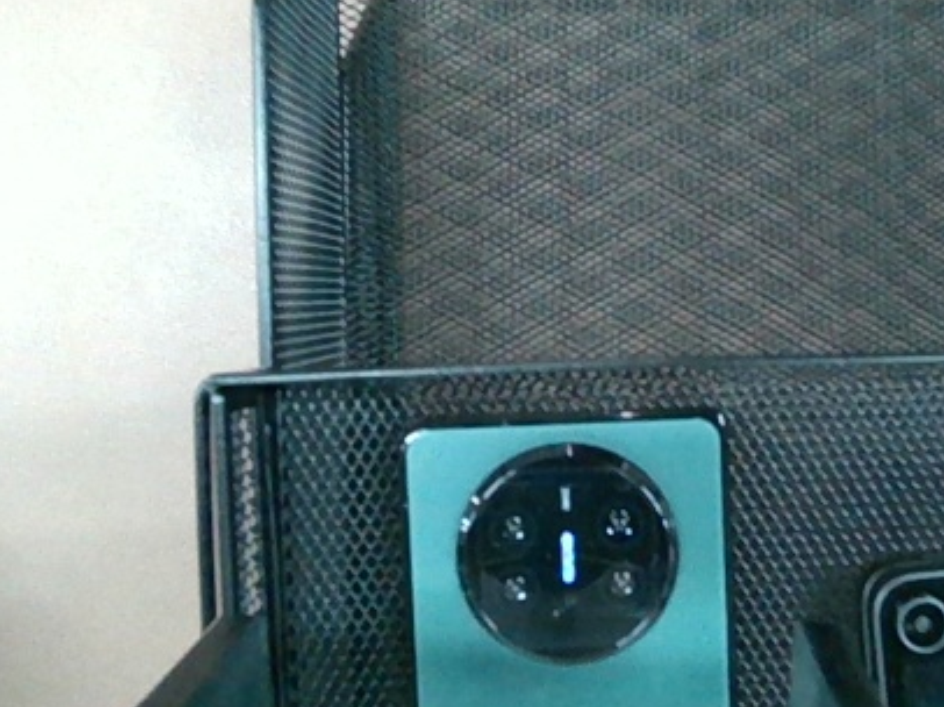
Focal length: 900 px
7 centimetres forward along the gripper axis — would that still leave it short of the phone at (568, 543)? No.
